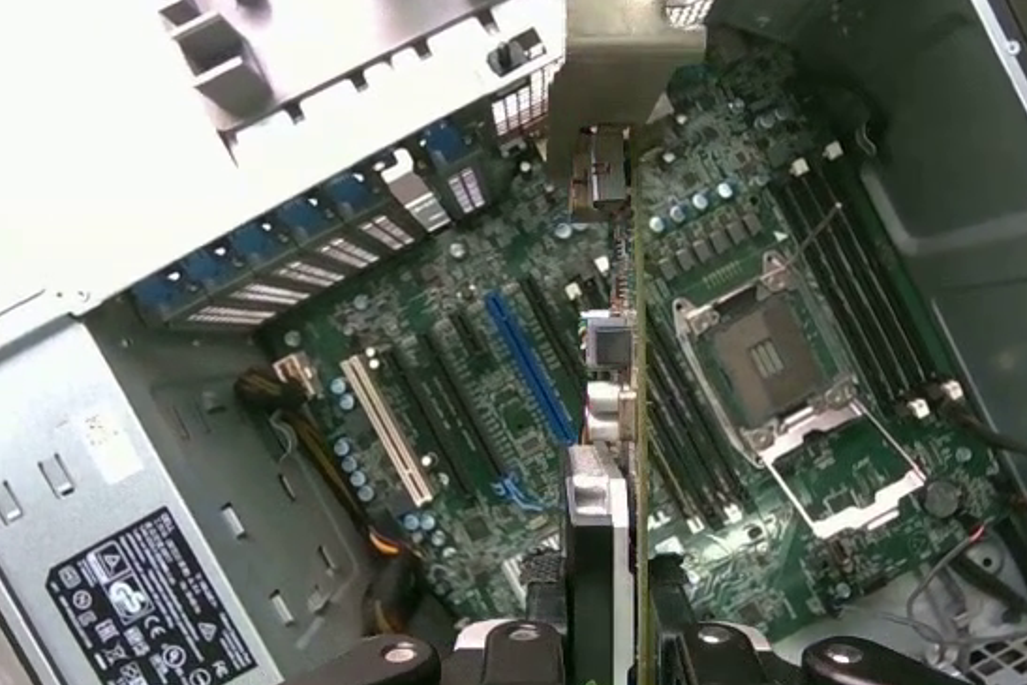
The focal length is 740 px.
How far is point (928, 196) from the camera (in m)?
0.358
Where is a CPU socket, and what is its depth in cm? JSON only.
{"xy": [778, 387], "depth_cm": 40.2}
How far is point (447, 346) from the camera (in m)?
0.398
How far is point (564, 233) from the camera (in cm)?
39.5
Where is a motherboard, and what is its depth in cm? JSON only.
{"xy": [812, 481], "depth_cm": 40.6}
